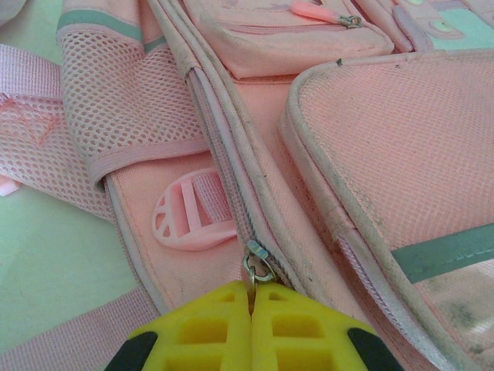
Does dragging the grey reflective strip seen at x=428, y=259 rightward take it away from the middle of the image?
[a] yes
[b] no
Answer: [a]
Seen by the camera, which item is not farther left, the grey reflective strip or the pink buckle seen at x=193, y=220?
[a] the grey reflective strip
[b] the pink buckle
Answer: [a]
Suppose a cable pulls the grey reflective strip and the pink buckle toward the lens at the same speed. Does the pink buckle arrive first?
[a] yes
[b] no
Answer: [b]
